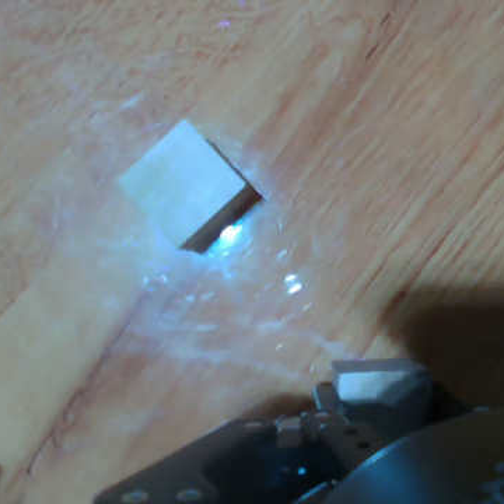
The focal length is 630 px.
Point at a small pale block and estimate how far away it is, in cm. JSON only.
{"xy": [185, 186], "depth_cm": 19.8}
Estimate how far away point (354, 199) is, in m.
0.226
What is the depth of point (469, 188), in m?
0.225
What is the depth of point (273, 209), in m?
0.227
